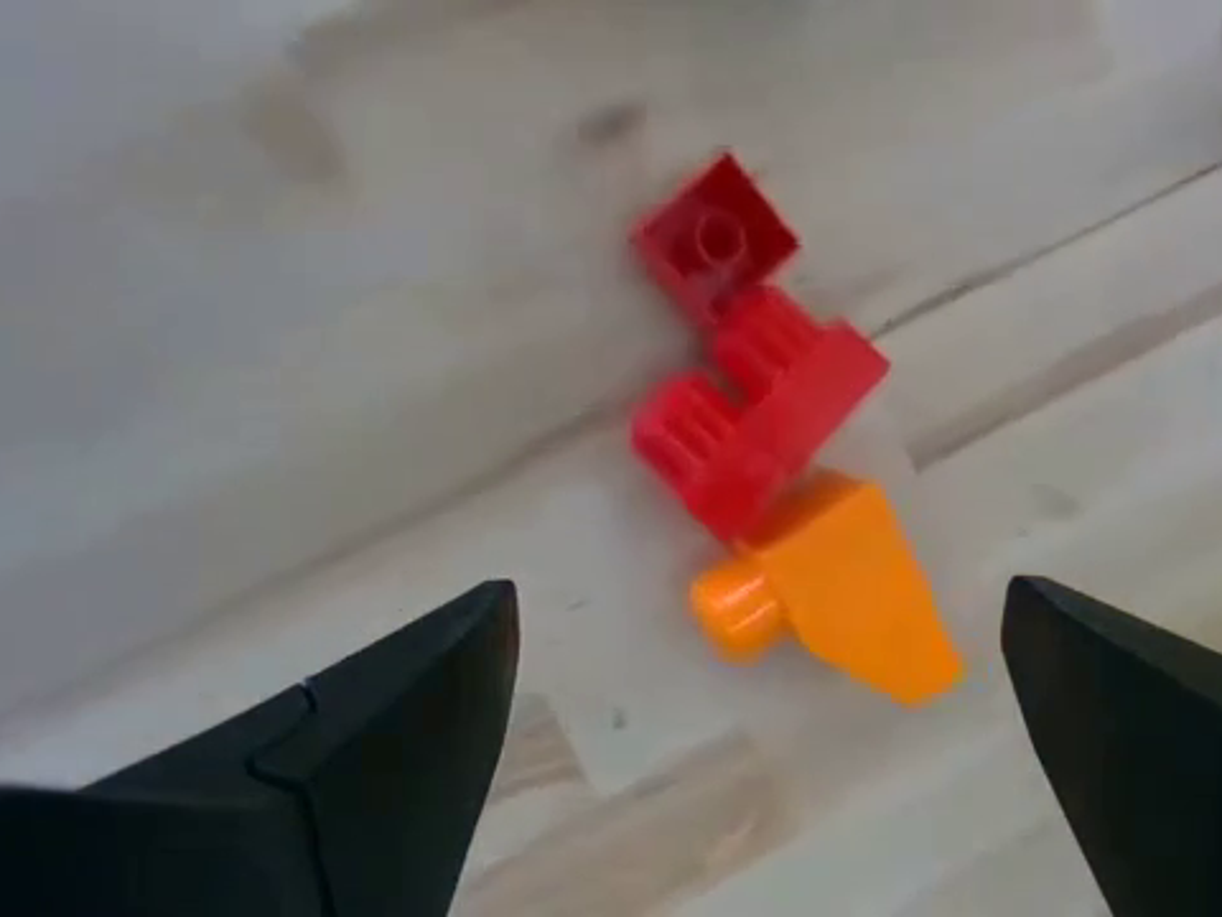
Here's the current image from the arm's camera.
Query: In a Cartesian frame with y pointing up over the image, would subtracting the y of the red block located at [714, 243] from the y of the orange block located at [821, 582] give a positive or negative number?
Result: Negative.
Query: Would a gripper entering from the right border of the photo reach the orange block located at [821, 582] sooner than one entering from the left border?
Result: Yes.
